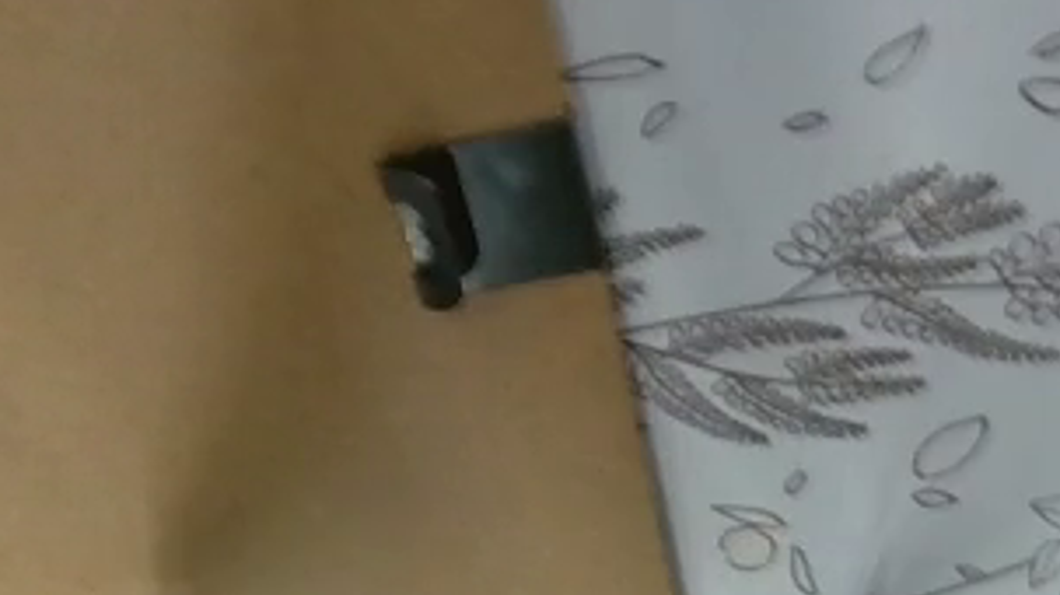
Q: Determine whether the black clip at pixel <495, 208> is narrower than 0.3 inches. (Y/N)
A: N
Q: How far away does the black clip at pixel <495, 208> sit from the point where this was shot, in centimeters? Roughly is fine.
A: roughly 13 centimeters
